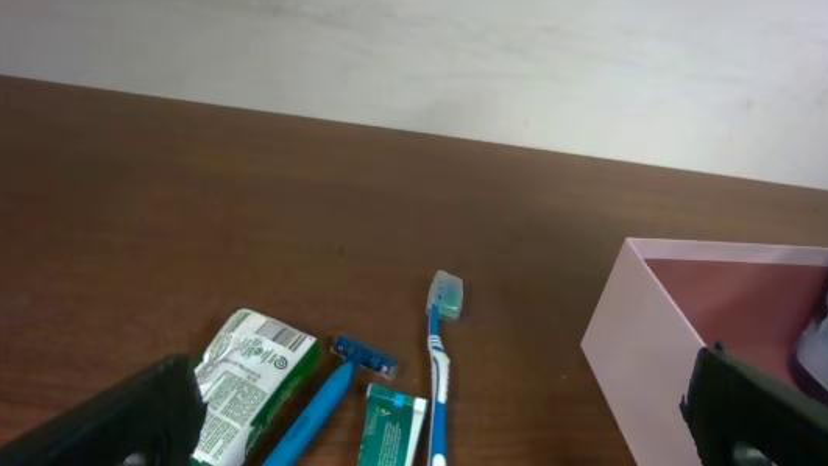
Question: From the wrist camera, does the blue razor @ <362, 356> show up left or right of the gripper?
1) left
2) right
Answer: 1

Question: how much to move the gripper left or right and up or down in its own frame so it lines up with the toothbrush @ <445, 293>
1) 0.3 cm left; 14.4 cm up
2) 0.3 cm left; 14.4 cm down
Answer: 2

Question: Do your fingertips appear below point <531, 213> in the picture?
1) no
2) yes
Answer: 2

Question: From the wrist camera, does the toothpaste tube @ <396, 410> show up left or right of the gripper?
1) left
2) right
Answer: 1

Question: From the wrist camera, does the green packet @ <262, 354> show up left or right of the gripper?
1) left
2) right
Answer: 1

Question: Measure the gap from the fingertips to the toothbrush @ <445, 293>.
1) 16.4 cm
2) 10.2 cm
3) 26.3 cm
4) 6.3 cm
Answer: 3

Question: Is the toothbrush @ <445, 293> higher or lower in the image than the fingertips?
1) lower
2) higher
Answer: 2

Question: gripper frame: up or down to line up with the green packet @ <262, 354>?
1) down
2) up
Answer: 1

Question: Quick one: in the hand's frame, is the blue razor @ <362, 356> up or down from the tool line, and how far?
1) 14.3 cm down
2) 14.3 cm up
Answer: 1

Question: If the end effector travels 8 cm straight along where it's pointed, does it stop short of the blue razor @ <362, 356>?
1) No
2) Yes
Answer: 2

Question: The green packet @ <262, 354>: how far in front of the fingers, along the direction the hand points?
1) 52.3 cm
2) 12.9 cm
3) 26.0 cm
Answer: 2

